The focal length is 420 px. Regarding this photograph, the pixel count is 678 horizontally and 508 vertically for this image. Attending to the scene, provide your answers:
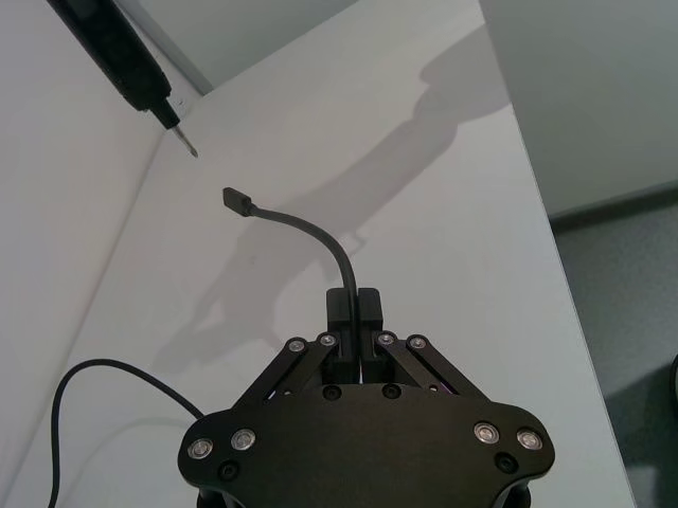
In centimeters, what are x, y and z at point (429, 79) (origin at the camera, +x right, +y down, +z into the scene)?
(9.7, -18.6, 43.9)

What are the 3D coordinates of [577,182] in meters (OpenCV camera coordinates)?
(0.603, -0.185, 1.040)

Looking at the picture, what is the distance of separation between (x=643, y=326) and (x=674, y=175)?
383mm

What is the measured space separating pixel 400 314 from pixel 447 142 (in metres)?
0.167

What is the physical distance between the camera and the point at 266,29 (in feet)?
2.689

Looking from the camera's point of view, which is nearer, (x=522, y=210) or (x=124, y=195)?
(x=522, y=210)

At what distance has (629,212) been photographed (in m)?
1.105

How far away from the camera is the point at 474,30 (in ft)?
1.469

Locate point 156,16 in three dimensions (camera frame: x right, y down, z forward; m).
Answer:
(-0.362, -0.477, 0.820)

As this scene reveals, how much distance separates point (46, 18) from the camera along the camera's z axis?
0.670 metres

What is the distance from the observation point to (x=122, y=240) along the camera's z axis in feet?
2.171

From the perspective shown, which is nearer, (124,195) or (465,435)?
(465,435)

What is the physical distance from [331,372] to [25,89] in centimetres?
70.0

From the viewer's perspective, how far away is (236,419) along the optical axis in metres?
0.112

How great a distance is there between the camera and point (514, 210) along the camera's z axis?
0.925ft

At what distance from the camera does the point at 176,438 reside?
351 mm

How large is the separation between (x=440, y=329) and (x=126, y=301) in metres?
0.431

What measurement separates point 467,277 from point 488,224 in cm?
4.3

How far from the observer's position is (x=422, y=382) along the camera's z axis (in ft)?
0.454

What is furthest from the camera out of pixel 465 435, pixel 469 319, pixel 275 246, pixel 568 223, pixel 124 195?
pixel 568 223

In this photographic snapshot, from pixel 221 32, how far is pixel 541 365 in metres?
0.878

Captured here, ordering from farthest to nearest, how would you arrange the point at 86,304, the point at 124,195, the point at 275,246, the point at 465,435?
1. the point at 124,195
2. the point at 86,304
3. the point at 275,246
4. the point at 465,435

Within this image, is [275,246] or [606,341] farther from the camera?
[606,341]
